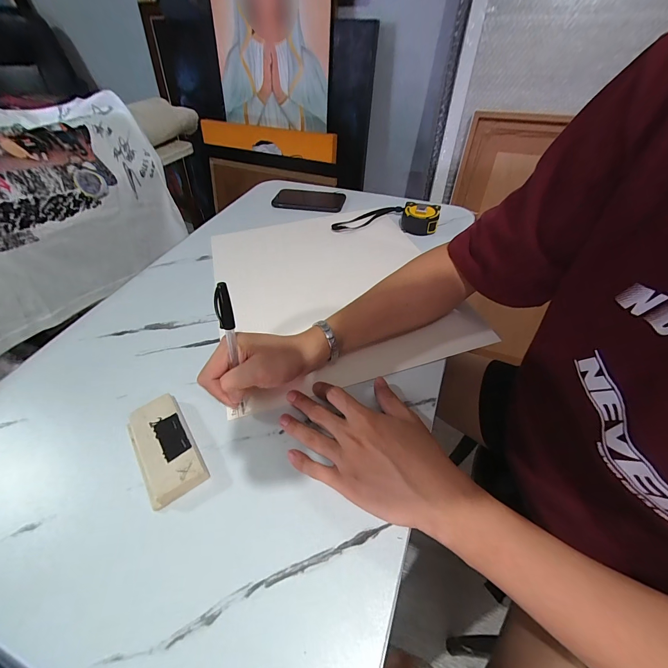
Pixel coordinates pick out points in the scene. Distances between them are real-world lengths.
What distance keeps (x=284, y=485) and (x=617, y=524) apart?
0.315 metres

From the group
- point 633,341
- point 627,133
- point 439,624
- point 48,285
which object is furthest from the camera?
point 439,624

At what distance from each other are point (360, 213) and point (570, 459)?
0.518 meters

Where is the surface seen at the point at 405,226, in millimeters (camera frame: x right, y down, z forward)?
(130, -198, 572)

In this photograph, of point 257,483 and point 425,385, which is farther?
point 425,385

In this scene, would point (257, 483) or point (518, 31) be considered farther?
point (518, 31)

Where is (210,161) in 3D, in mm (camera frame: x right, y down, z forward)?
(-505, -704, 1277)

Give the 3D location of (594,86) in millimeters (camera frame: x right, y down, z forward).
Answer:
(624, -592, 747)

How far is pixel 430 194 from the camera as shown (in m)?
0.956

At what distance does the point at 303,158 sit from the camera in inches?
47.32

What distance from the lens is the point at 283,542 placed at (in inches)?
10.37

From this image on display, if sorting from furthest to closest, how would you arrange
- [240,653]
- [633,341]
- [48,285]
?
[48,285] → [633,341] → [240,653]

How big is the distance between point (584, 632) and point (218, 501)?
0.288m

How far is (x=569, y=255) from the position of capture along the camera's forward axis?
27.0 centimetres

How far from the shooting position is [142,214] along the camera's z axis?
636 millimetres

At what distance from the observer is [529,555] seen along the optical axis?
222 millimetres

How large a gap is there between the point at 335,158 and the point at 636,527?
136.1 centimetres

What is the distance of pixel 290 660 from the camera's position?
220mm

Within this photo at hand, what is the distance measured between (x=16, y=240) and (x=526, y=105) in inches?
43.88

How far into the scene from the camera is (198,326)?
1.407 feet

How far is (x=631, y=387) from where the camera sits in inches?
10.02

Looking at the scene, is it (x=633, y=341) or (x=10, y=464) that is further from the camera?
(x=10, y=464)

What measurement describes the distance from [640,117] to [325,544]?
374mm
